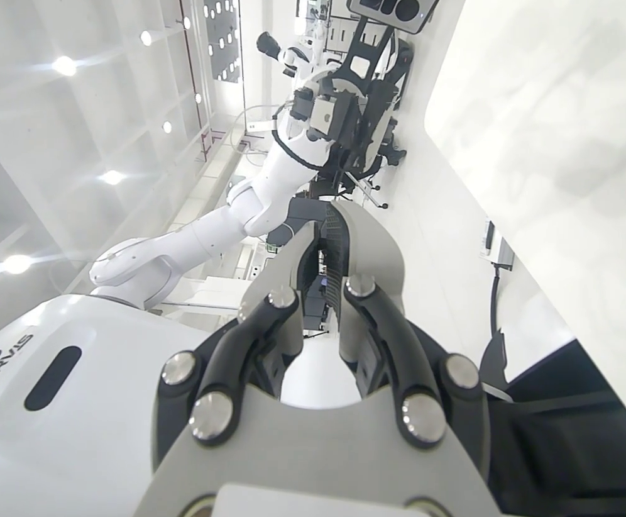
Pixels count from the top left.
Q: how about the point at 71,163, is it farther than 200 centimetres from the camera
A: Yes.
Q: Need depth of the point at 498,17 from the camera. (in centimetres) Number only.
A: 35.8
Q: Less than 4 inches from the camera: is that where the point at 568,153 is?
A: No.
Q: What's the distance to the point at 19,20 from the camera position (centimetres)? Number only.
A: 320.3
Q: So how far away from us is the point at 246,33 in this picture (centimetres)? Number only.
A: 592.1
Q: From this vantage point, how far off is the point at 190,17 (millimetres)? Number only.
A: 5711
